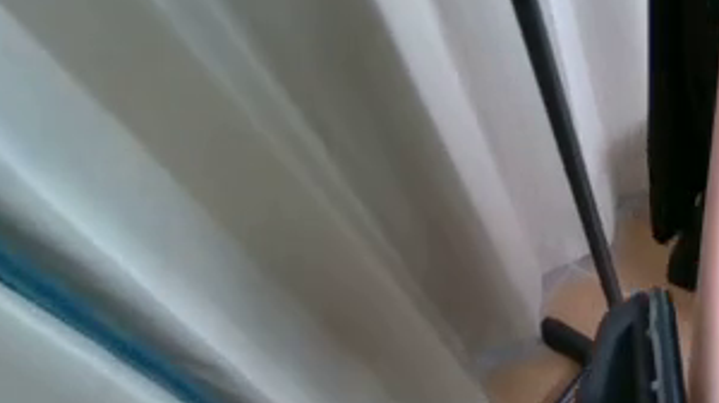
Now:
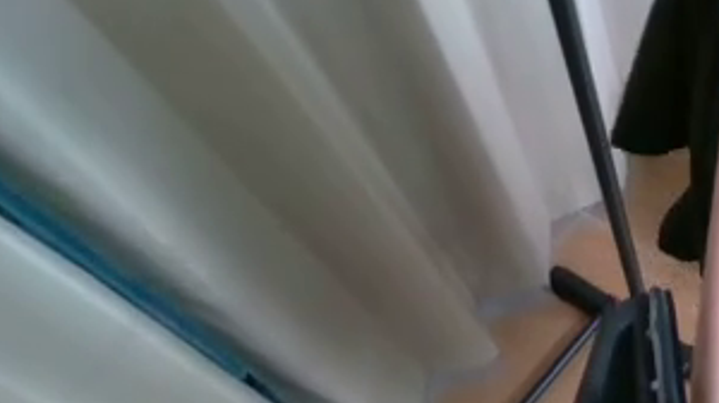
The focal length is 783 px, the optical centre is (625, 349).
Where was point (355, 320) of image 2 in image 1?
[351, 376]
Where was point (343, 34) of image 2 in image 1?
[338, 104]
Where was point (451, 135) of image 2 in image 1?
[442, 195]
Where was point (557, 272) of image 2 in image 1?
[548, 323]
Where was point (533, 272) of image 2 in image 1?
[524, 323]
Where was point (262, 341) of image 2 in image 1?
[260, 400]
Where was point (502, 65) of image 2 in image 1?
[490, 128]
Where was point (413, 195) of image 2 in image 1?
[406, 253]
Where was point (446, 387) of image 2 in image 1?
out of view
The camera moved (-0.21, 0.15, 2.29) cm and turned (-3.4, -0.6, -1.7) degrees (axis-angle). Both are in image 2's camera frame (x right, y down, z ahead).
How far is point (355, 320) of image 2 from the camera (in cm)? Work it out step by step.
Match in image 1: (351, 376)
Lens distortion: small
With the camera's turn undone = (351, 376) rotated by (3.4, 0.6, 1.7) degrees = (360, 322)
Disparity in x = 360 - 355 = 5 px, too small to triangulate
Depth ≈ 97.9 cm
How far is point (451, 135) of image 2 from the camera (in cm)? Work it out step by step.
Match in image 1: (442, 195)
Lens distortion: small
With the camera's turn undone = (442, 195) rotated by (3.4, 0.6, 1.7) degrees = (454, 141)
Disparity in y = 141 - 135 = 6 px, too small to triangulate
Depth ≈ 92.8 cm
